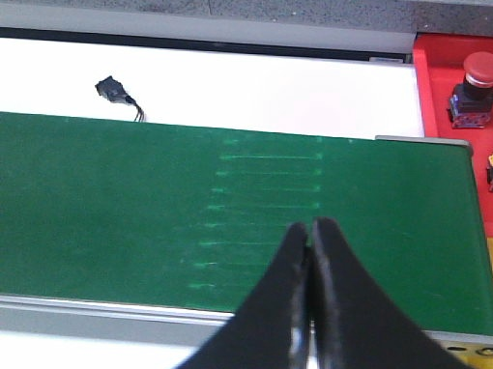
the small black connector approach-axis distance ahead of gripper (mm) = 380
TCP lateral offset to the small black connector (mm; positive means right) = -209
